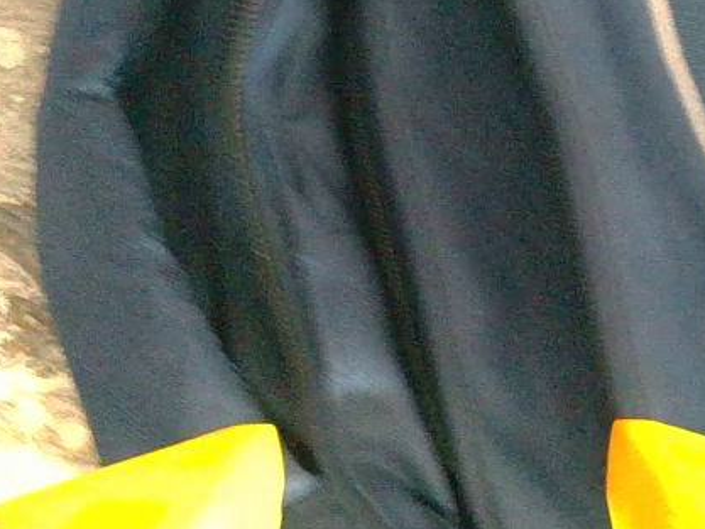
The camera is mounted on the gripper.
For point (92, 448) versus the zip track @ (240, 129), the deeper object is point (92, 448).
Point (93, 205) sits 15.9 cm from the camera.
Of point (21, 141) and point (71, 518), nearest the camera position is point (71, 518).
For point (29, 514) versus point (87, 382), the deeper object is point (87, 382).
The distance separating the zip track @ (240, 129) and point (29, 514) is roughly 9.4 cm.
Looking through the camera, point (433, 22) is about 15.7 cm away.
